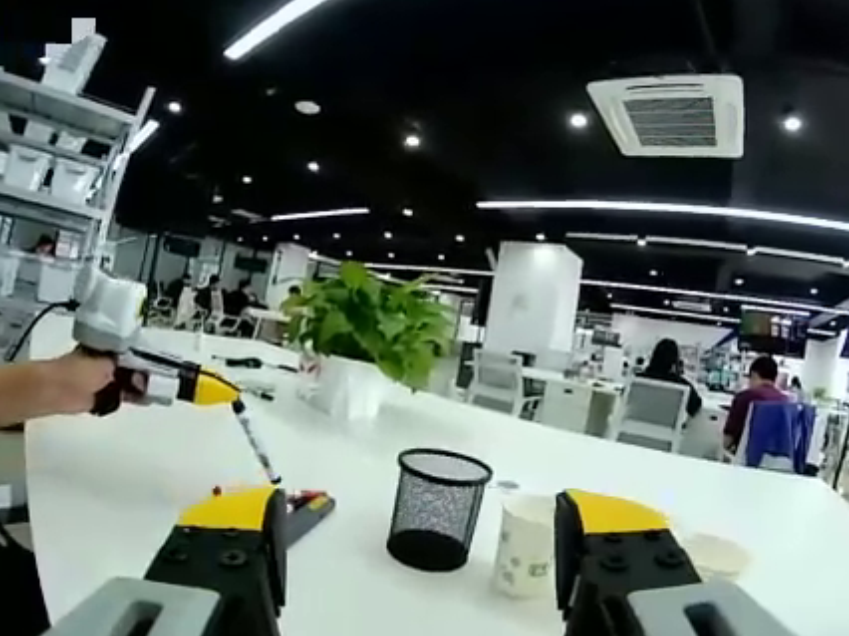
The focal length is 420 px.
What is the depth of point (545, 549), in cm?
28.7
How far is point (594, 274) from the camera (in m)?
5.683
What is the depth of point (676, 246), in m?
4.879
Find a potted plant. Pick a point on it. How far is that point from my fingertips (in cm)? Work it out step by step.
Where the fingertips would meet: pixel (440, 474), depth ≈ 12.8 cm
Potted plant: pixel (377, 331), depth ≈ 81.2 cm
Ahead = object depth - fingertip depth = 81.2 - 12.8 = 68.4 cm
Right of the fingertips ≈ -6.5 cm
Down from the fingertips ≈ 0.2 cm
Distance = sqrt(ahead^2 + right^2 + down^2) = sqrt(68.4^2 + (-6.5)^2 + 0.2^2) = 68.7 cm
